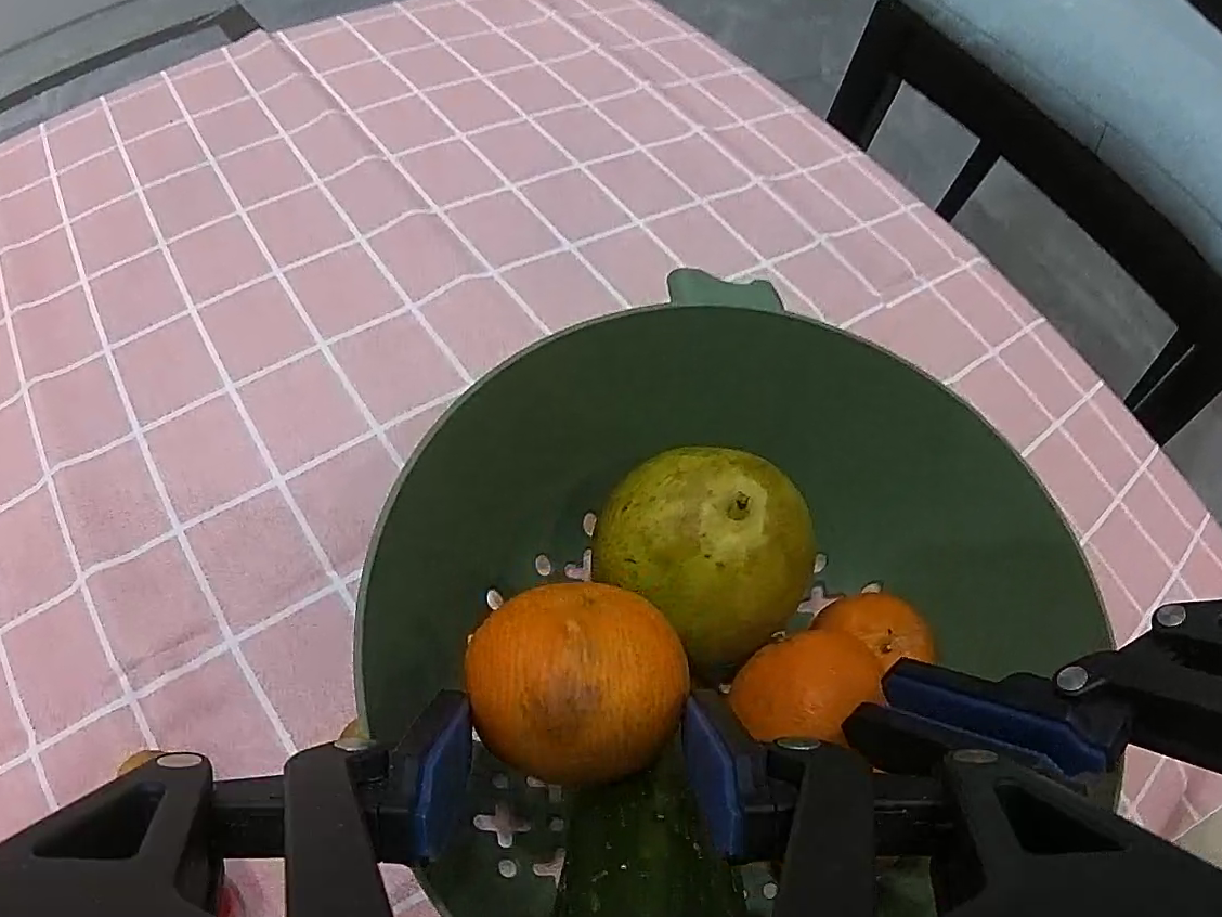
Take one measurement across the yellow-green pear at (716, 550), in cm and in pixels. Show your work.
Real size ≈ 5.7 cm
Endpoints: (630, 471), (791, 619)
Apparent size = sqrt((791 - 630)^2 + (619 - 471)^2) = 219 px
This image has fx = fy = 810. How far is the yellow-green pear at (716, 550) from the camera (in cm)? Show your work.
Depth = focal length * real size / apparent size = 810 * 5.7 / 219 = 21.1 cm
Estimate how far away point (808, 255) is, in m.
0.353
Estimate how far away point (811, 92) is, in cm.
123.5
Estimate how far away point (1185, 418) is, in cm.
48.7
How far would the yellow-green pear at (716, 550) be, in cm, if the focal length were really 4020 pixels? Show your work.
Depth = focal length * real size / apparent size = 4020 * 5.7 / 219 = 104.6 cm
